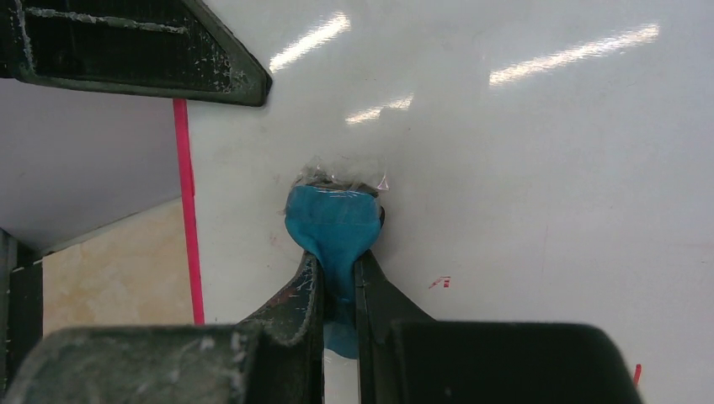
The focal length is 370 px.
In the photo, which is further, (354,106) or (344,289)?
(354,106)

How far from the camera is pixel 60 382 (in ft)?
0.10

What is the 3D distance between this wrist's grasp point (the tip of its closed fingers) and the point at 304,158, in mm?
47

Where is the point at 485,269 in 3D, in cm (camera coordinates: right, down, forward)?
(5.5, 2.8, 15.6)

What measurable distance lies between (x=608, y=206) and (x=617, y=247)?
0.02m

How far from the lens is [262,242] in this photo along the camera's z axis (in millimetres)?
183

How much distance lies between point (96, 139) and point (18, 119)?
55 mm

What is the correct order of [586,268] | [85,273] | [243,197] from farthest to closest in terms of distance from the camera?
[85,273]
[243,197]
[586,268]

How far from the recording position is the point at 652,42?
0.12 meters

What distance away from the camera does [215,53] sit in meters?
0.14

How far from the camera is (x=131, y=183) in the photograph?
39.0 cm

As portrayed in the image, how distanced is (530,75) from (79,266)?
0.38 metres

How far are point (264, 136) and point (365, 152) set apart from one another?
1.86 inches

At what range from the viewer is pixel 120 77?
139mm

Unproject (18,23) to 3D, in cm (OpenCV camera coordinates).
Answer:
(-12.0, -6.4, 12.8)

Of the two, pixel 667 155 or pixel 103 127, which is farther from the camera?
pixel 103 127

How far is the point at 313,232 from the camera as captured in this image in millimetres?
123

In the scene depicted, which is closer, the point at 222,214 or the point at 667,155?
the point at 667,155

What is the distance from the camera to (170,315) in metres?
0.30

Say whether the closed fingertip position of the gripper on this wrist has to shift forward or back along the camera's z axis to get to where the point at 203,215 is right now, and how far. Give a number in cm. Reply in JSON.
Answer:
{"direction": "forward", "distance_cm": 3.8}

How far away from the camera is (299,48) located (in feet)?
0.48

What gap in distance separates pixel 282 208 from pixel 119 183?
30.4cm

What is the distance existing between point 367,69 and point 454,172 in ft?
0.17

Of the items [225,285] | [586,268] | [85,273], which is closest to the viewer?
[586,268]

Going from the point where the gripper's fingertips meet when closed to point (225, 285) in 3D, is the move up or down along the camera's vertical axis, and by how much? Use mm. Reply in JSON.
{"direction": "down", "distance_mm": 24}

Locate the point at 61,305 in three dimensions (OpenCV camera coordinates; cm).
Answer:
(-25.1, 8.6, 30.5)

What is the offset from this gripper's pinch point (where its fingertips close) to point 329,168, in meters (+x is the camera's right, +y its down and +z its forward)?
(-0.008, -0.036, 0.010)
